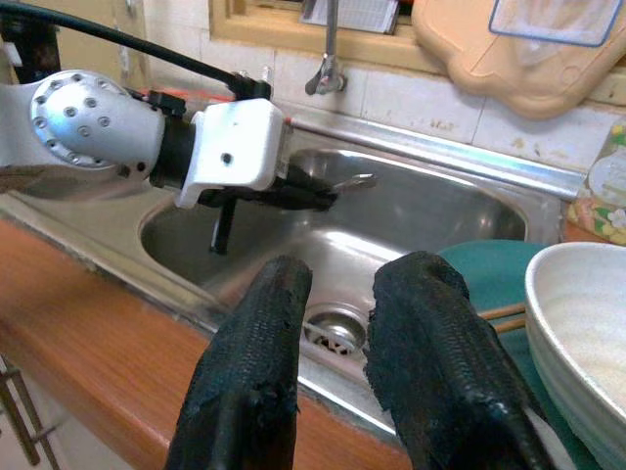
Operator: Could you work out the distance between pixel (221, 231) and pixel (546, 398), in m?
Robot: Roughly 0.223 m
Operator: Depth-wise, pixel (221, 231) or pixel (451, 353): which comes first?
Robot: Pixel (451, 353)
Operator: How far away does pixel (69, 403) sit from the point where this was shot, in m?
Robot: Roughly 0.237 m
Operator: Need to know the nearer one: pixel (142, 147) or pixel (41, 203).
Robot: Pixel (142, 147)
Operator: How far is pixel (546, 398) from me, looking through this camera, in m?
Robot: Roughly 0.207 m
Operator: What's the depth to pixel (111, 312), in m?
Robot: Roughly 0.273 m
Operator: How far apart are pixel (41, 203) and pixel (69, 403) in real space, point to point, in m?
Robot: Roughly 0.236 m
